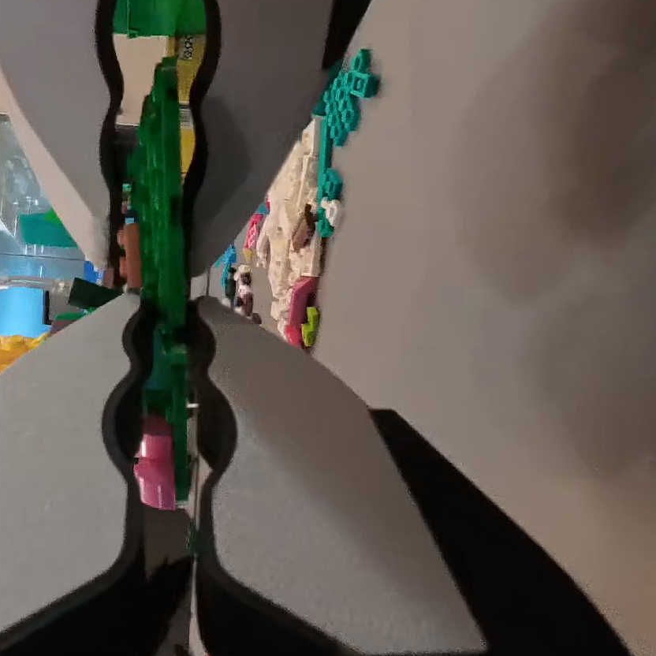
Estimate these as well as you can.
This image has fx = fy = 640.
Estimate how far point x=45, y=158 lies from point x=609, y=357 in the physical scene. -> About 11.6 cm
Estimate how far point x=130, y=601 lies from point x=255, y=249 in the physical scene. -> About 37.6 cm
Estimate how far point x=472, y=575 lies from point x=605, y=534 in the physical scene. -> About 6.1 cm
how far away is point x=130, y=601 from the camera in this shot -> About 7.0 cm
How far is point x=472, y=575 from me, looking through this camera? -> About 7.7 cm
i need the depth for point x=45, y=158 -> About 12.6 cm
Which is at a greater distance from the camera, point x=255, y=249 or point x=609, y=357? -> Point x=255, y=249
